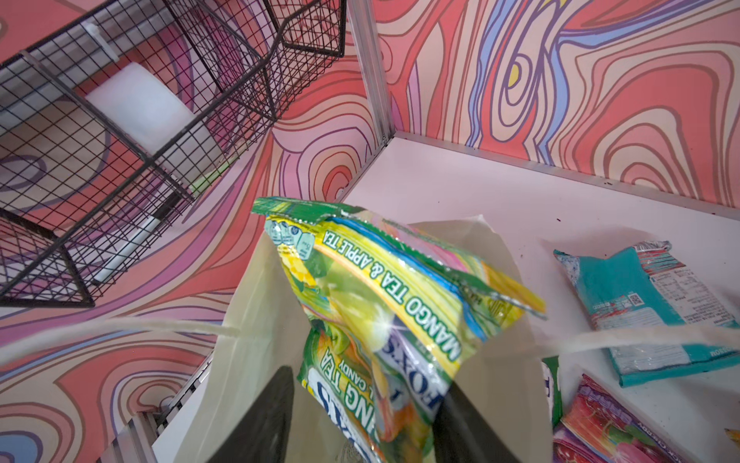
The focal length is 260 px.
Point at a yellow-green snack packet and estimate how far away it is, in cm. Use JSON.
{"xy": [404, 303], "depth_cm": 7.3}
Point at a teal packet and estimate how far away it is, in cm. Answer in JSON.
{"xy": [638, 288], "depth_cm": 29.4}
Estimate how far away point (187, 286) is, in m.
0.433
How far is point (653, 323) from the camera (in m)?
0.277
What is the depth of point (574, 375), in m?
0.303
